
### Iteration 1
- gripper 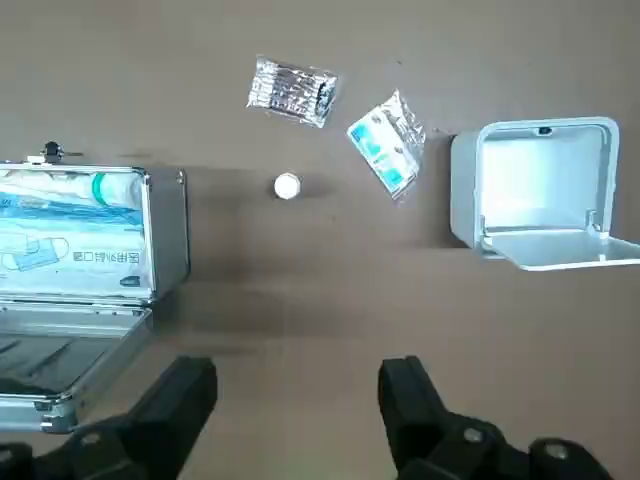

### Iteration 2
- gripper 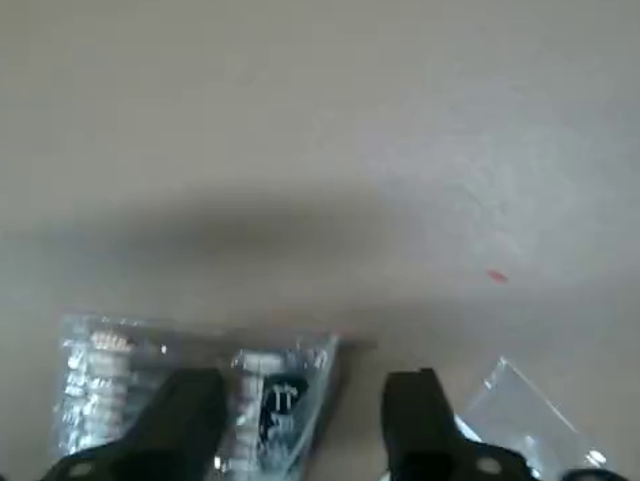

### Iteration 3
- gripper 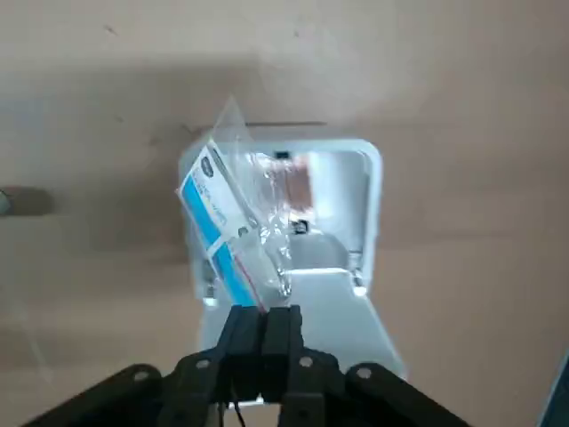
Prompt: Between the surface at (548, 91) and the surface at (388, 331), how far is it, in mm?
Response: 344 millimeters

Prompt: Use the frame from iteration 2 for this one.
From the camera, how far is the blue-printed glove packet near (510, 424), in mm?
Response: 224 millimeters

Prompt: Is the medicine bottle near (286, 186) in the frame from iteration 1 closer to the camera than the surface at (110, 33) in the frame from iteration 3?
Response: no

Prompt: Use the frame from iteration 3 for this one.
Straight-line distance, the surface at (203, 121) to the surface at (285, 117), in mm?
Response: 83 millimeters

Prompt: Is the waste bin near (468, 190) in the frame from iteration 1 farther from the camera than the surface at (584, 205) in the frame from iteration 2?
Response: yes

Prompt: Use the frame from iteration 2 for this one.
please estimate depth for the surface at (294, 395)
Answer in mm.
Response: 229 millimeters

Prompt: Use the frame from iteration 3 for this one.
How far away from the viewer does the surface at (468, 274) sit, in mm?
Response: 453 millimeters

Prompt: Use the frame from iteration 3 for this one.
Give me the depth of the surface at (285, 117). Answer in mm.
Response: 351 millimeters

